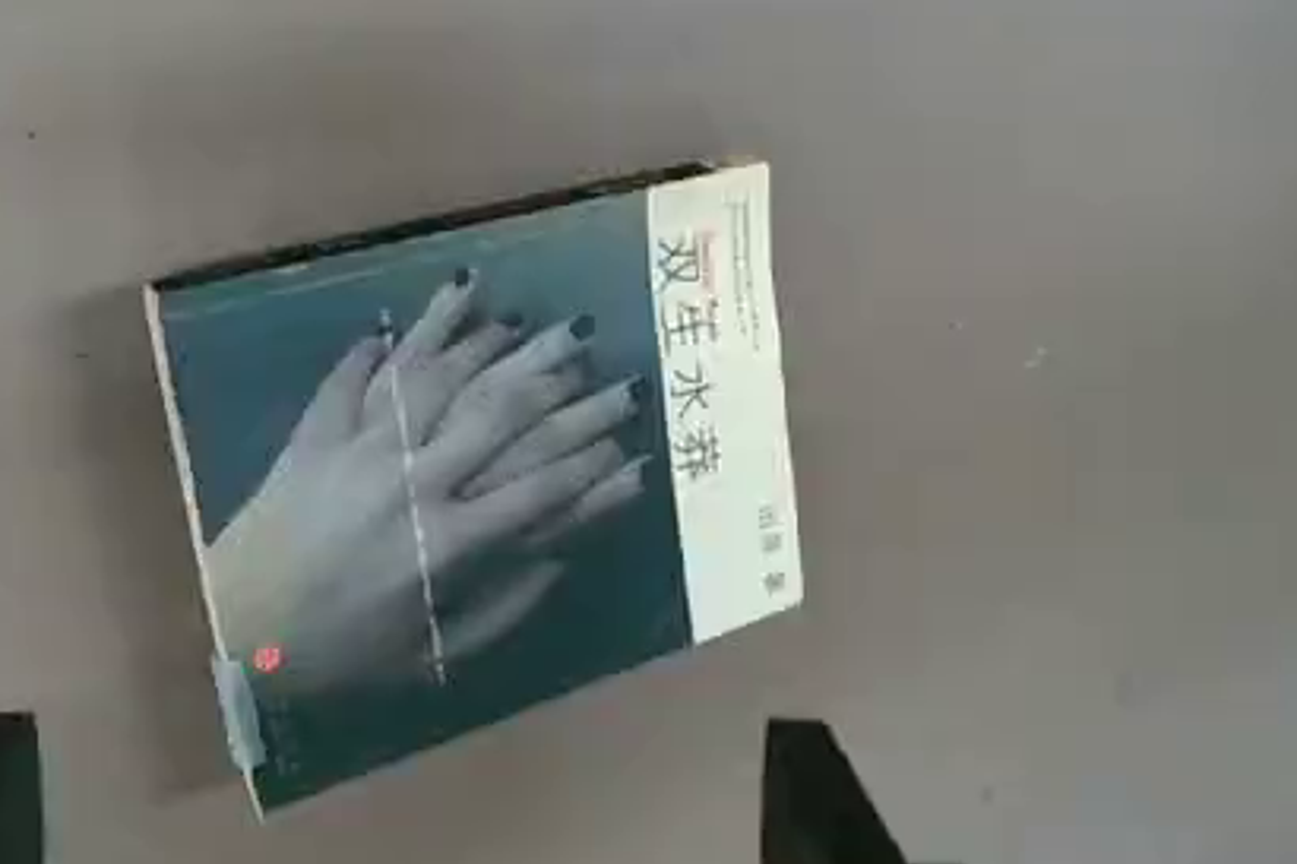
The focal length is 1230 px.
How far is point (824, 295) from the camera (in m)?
0.451
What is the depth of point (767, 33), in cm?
42.1
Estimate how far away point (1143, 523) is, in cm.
53.2
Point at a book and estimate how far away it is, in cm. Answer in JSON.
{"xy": [485, 447], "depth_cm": 38.5}
